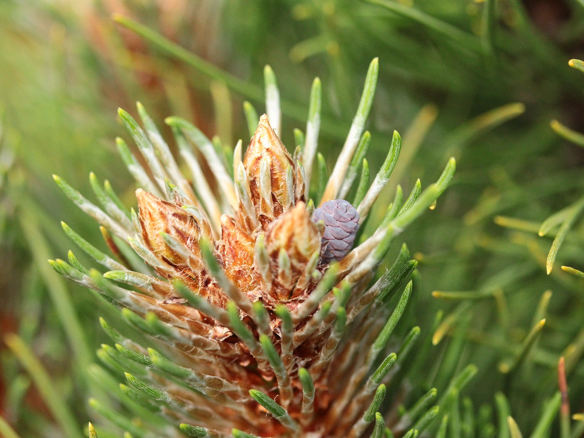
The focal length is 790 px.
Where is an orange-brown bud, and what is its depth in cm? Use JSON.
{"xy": [275, 167], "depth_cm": 9.6}
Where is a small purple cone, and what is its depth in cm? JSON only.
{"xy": [337, 228], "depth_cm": 9.6}
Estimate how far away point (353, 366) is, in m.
0.11
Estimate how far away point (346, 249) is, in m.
0.10
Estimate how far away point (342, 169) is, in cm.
10.5
